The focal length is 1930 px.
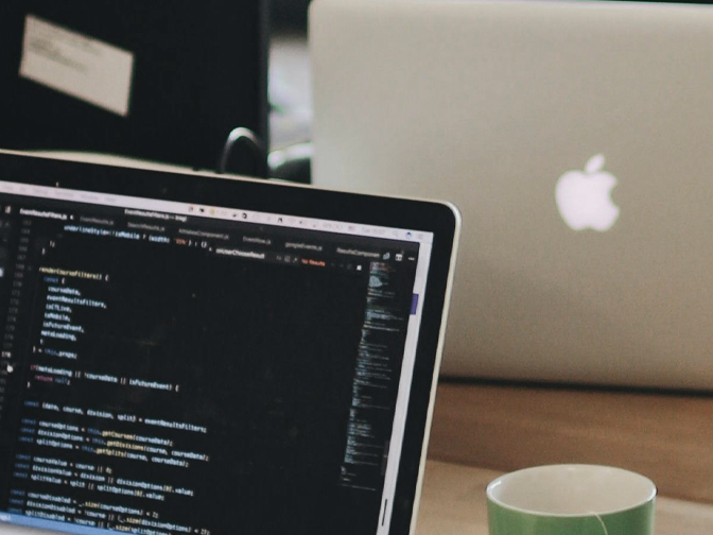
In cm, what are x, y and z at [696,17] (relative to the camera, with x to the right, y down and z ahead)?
(24, -17, 133)

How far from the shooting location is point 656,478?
1285 mm

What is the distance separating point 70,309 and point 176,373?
0.26ft

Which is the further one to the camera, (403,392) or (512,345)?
(512,345)

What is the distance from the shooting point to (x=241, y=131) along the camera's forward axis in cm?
145

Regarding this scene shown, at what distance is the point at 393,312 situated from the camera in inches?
40.2

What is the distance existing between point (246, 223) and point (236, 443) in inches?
4.7

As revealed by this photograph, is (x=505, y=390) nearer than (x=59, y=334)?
No

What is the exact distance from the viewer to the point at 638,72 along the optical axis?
53.0 inches

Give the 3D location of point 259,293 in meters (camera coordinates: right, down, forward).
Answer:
(-0.05, 0.01, 1.05)

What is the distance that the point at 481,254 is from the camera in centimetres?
142

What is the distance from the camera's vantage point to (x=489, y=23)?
137 centimetres

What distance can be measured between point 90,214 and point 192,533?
7.6 inches

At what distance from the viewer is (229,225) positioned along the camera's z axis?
106 cm

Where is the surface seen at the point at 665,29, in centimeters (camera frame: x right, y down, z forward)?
(22, -17, 134)

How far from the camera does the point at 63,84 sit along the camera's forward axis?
5.05 feet

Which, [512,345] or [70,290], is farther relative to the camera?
[512,345]

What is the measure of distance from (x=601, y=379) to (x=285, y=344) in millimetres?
454

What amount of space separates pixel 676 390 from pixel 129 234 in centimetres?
51

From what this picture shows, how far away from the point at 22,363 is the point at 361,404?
21cm

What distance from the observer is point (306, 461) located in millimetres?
1015
